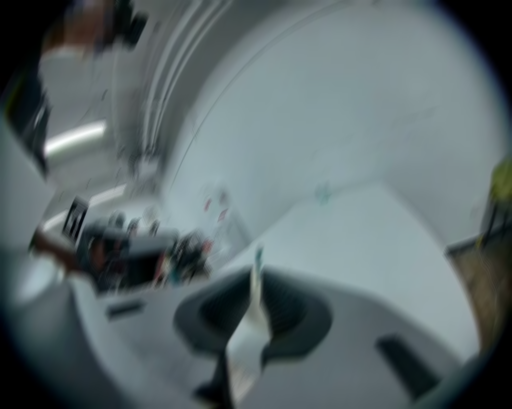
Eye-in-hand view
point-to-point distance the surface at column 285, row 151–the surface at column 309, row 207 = 0.468m
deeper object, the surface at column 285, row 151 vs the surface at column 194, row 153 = the surface at column 194, row 153
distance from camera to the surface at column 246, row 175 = 1.175m
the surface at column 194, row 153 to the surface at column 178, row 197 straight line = 1.391m
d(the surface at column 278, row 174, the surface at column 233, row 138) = 0.596m
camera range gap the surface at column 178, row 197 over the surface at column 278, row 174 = 1.499m
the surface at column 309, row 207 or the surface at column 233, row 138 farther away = the surface at column 233, row 138
